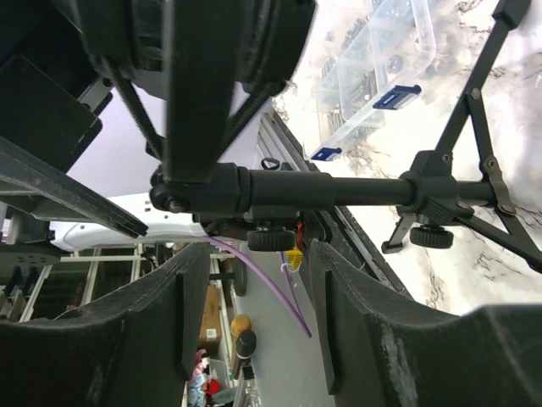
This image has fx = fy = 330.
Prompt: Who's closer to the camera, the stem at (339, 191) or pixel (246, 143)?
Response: stem at (339, 191)

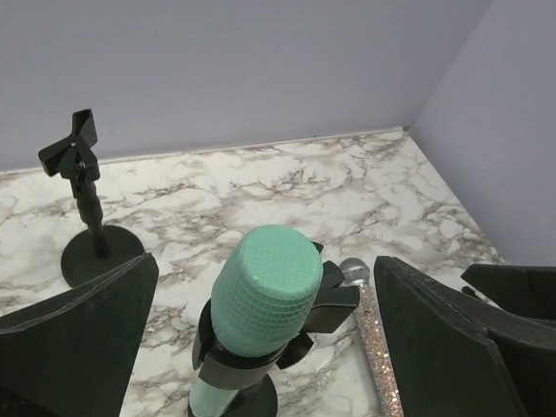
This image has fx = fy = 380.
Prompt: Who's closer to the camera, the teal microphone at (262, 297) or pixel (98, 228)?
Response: teal microphone at (262, 297)

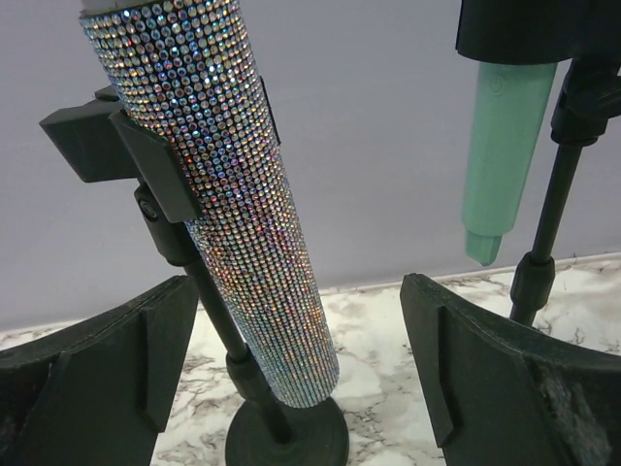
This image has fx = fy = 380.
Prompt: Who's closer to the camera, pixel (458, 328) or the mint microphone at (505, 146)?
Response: pixel (458, 328)

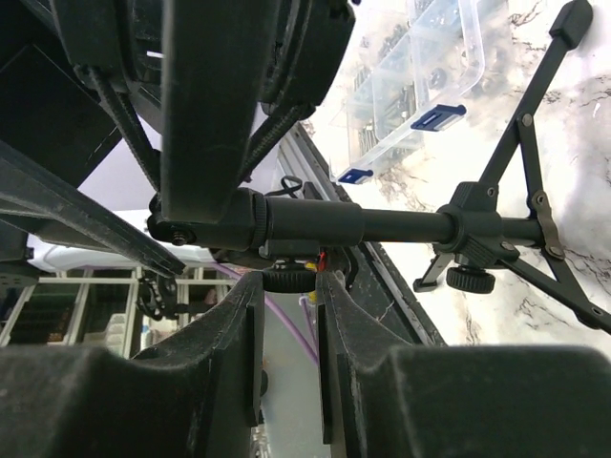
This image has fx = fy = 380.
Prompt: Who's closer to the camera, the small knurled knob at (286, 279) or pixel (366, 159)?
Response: small knurled knob at (286, 279)

